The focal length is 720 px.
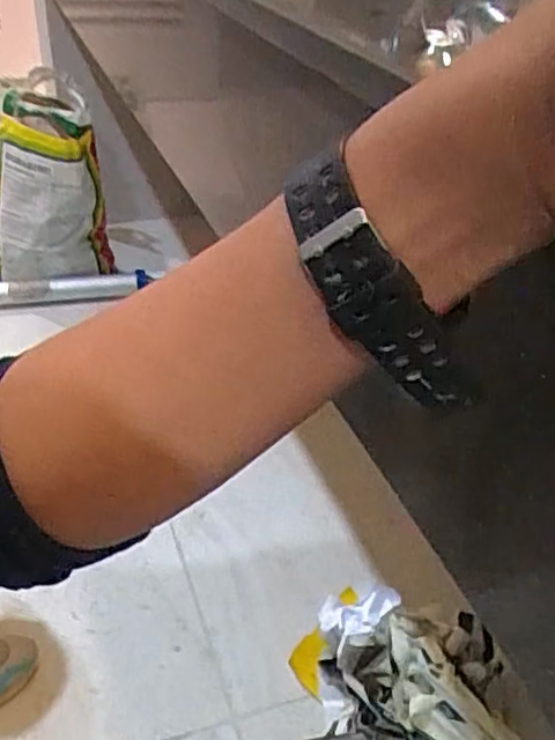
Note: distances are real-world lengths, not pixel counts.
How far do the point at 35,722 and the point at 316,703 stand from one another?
35.6 centimetres

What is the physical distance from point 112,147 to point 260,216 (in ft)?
5.910

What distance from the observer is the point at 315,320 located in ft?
0.724

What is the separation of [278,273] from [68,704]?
34.08 inches

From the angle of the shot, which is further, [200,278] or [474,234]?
[200,278]

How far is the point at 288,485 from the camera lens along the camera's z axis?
47.78 inches

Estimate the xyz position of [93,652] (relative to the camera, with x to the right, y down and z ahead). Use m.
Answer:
(-0.252, 0.387, 0.969)

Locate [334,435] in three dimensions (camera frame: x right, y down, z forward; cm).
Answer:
(9.3, 10.7, 117.9)

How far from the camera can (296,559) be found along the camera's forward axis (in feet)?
3.671

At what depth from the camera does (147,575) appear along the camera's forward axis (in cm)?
106.0

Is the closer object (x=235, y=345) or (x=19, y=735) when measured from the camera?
(x=235, y=345)

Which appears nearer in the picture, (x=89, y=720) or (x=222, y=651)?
(x=89, y=720)

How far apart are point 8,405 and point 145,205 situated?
1818mm

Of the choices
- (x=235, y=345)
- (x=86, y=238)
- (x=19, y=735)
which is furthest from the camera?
(x=86, y=238)

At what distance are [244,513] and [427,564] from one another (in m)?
0.314

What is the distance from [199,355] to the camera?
23.7cm

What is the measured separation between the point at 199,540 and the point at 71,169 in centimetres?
83.4

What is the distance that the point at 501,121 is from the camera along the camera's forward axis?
0.602 ft

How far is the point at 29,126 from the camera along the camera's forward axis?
4.823 feet

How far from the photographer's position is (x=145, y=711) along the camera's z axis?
35.66 inches

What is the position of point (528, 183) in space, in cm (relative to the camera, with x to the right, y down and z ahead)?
(6.5, -4.8, 19.1)

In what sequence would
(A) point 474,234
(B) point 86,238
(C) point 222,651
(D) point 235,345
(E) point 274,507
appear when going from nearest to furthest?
(A) point 474,234 < (D) point 235,345 < (C) point 222,651 < (E) point 274,507 < (B) point 86,238

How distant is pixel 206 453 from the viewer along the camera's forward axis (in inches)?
9.79
